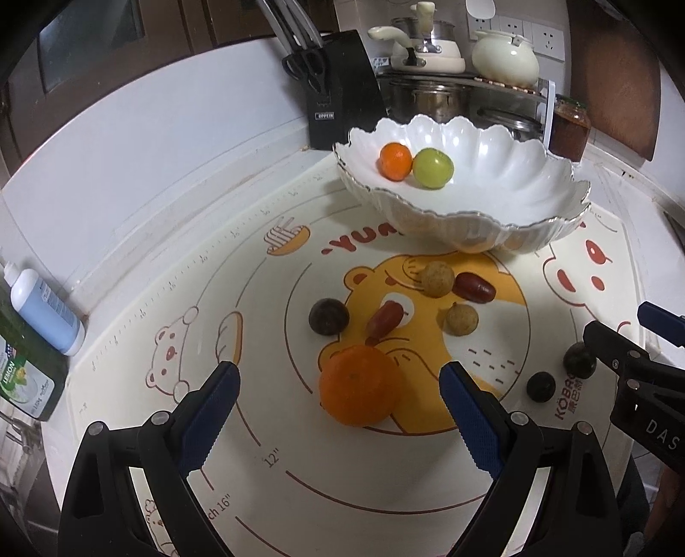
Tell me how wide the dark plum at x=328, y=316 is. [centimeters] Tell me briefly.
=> The dark plum at x=328, y=316 measures 2.8 cm across.
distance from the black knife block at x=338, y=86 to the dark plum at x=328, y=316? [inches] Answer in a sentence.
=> The black knife block at x=338, y=86 and the dark plum at x=328, y=316 are 15.2 in apart.
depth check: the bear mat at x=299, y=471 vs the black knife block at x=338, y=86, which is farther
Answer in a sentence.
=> Ranking the bear mat at x=299, y=471 and the black knife block at x=338, y=86 by depth, the farther comes out as the black knife block.
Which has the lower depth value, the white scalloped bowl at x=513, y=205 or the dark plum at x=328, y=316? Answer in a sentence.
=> Looking at the white scalloped bowl at x=513, y=205 and the dark plum at x=328, y=316, the camera sits closer to the dark plum.
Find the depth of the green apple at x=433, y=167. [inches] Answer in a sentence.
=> The range from the camera to the green apple at x=433, y=167 is 10.0 in.
